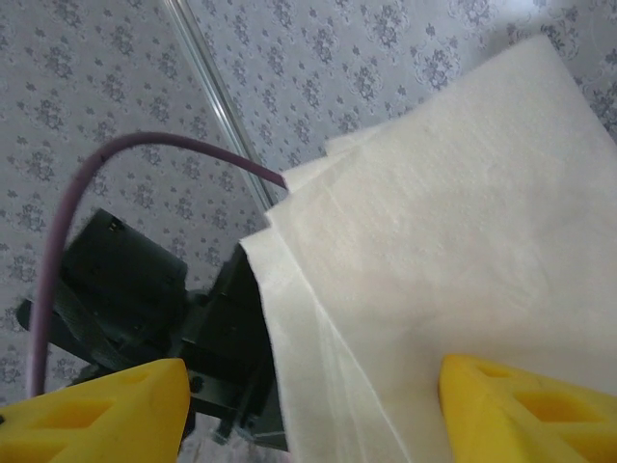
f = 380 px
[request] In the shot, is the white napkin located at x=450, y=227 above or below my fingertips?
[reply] The white napkin located at x=450, y=227 appears above the fingertips in the shot.
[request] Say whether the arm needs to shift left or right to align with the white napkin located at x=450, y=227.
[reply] I'm going with right.
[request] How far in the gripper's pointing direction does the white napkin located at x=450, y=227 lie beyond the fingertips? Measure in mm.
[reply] Around 23 millimeters to go.
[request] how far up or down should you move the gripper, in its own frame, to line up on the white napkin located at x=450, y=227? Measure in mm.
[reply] Nudge it 30 millimeters up.
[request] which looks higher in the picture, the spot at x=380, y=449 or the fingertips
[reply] The fingertips are higher in the picture.
